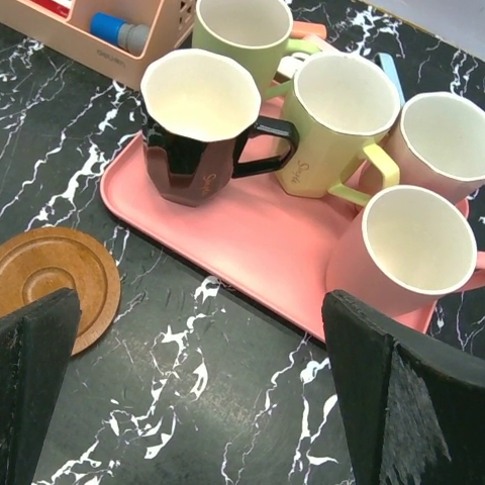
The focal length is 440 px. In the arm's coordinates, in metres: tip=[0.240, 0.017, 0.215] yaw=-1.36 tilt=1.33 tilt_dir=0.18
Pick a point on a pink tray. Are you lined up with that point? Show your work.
Pink tray: at (247, 244)
Spot straight below the gripper: (175, 388)
Offset right in the image ≈ 0.059 m
Offset up in the image ≈ 0.121 m
Image right, in the arm's axes = (cos(yaw), sin(yaw)) = (cos(-1.36), sin(-1.36)) = (0.209, -0.978)
Image up, in the arm's axes = (-sin(yaw), cos(yaw)) = (0.978, 0.209)
Move = offset right × image right + offset up × image up = 0.059 × (0.209, -0.978) + 0.121 × (0.978, 0.209) = (0.131, -0.032) m
Goal = tip + move = (0.240, 0.017) + (0.131, -0.032) = (0.371, -0.015) m
Length of the move = √(0.131² + (-0.032)²) = 0.135 m
Lined up (within 0.02 m)? 0.135 ≥ 0.02, so no
